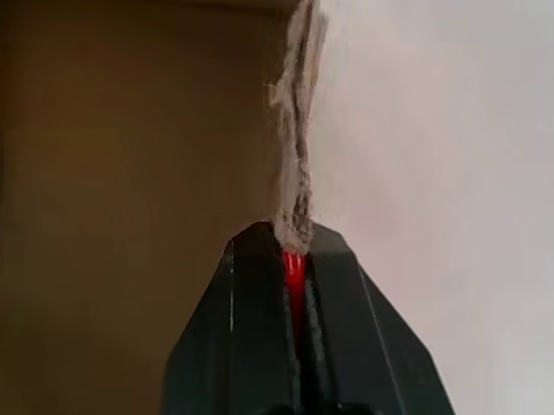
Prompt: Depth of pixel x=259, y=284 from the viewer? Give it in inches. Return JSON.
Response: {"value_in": 2.7}

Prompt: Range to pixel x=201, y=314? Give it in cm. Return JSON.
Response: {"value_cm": 6.6}

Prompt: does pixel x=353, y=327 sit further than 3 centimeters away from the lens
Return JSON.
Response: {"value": true}

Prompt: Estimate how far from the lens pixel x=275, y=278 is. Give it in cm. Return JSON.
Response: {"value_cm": 7.0}

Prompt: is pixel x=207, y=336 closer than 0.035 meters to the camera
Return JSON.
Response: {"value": false}

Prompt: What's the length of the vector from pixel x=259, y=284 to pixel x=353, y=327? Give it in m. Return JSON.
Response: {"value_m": 0.013}

